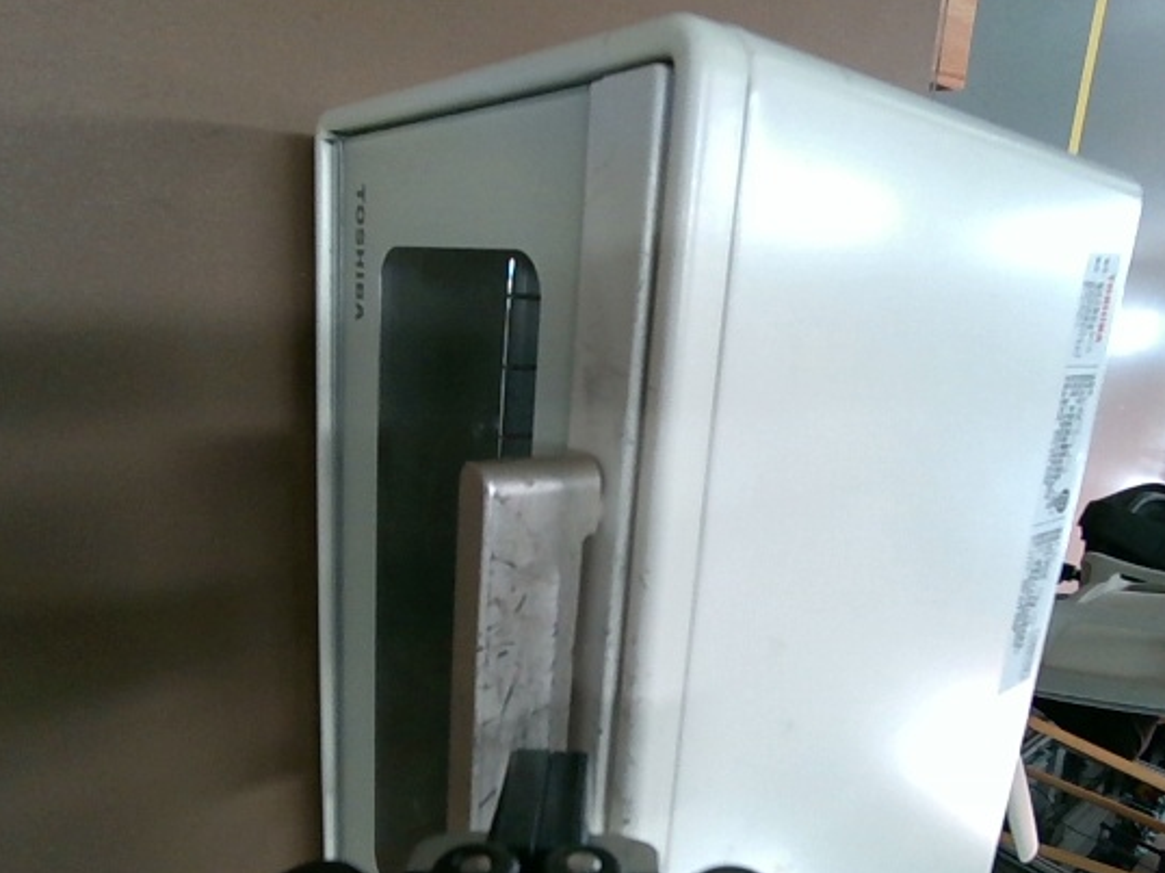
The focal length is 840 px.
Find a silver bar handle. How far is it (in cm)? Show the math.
Position in the image: (527, 605)
Edge pixels: (452, 640), (573, 645)
Apparent size = sqrt((573 - 452)**2 + (645 - 640)**2) = 121 px
Actual size ~ 2.5 cm
Distance from the camera = focal length * actual size / apparent size = 840 * 2.5 / 121 = 17.4 cm
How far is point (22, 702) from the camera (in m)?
0.28
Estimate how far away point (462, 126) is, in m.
0.21
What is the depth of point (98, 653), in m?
0.29
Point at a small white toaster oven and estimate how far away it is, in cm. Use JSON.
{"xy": [865, 475], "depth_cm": 20.0}
